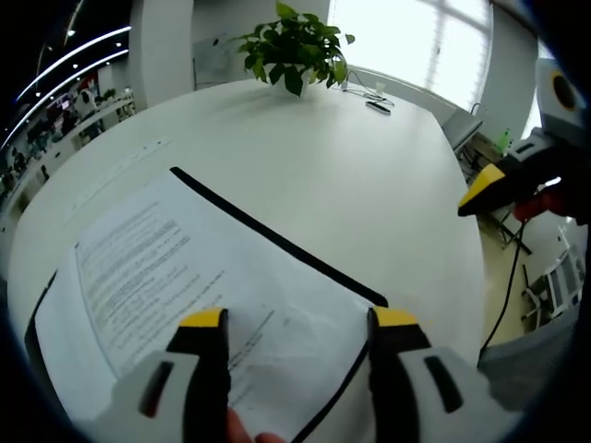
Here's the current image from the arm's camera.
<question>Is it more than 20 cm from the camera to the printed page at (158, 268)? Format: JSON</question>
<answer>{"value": false}</answer>
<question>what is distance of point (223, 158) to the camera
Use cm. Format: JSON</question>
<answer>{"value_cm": 26.7}</answer>
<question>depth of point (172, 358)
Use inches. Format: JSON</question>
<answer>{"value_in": 1.9}</answer>
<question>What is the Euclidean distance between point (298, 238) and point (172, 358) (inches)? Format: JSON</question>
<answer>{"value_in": 5.7}</answer>
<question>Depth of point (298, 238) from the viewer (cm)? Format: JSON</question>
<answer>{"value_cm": 18.0}</answer>
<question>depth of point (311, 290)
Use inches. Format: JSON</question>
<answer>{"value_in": 5.3}</answer>
